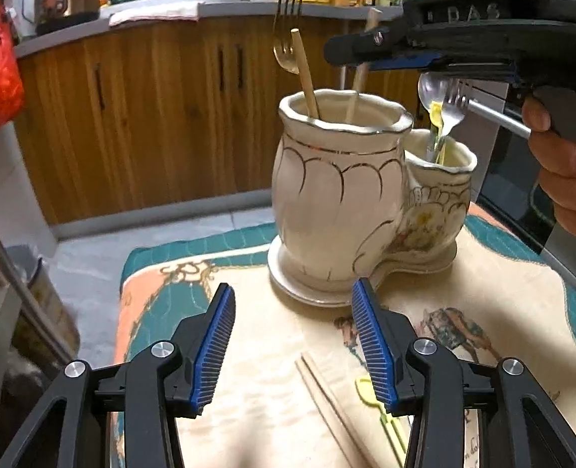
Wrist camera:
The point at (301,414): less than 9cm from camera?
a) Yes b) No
b
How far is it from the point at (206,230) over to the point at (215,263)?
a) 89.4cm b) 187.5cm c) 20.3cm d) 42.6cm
a
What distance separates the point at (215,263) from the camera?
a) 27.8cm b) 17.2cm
a
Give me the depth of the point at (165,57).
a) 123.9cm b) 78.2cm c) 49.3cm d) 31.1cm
b
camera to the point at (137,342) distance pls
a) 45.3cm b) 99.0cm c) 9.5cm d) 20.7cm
d
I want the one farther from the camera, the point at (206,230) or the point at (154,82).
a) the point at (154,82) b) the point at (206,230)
b
